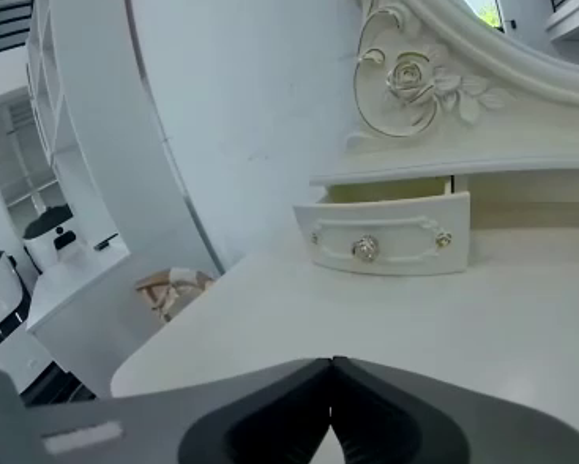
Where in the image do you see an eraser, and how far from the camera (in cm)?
This photo doesn't show any eraser.
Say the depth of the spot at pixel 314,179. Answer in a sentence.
Along the camera's viewing axis, the spot at pixel 314,179 is 31.8 cm out.
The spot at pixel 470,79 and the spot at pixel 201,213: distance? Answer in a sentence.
The distance of the spot at pixel 470,79 from the spot at pixel 201,213 is about 87.6 cm.
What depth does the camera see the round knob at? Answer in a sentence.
From where the picture was taken, the round knob is about 23.4 cm away.
